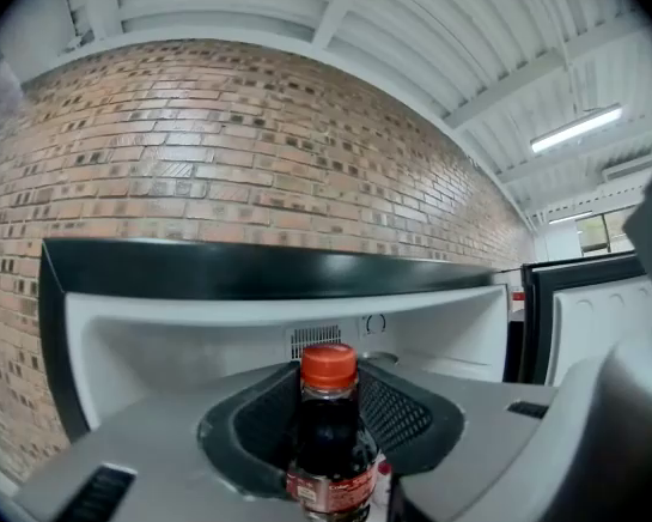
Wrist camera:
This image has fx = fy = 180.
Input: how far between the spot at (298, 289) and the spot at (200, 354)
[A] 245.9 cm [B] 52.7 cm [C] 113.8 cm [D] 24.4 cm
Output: D
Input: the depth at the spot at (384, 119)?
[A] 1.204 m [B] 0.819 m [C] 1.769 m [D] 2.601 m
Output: B
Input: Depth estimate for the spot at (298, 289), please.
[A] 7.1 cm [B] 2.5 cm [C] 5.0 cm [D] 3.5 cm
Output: A
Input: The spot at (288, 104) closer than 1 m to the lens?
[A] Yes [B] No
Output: A
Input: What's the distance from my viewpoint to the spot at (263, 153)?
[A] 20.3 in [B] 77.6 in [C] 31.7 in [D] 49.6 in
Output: A
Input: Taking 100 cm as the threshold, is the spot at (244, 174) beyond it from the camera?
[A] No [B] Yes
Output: A
